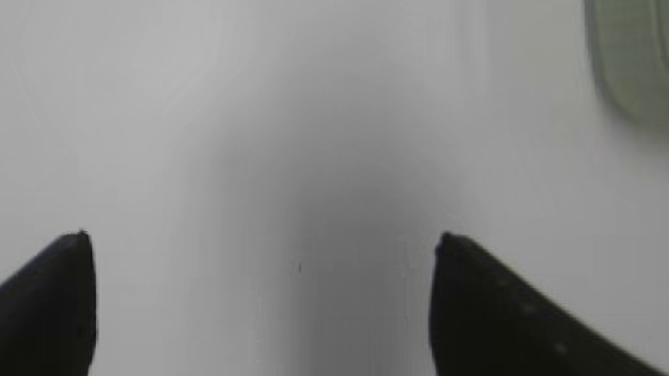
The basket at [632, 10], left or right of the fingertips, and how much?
184 millimeters to the right.
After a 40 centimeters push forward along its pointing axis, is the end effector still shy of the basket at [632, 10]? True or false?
False.
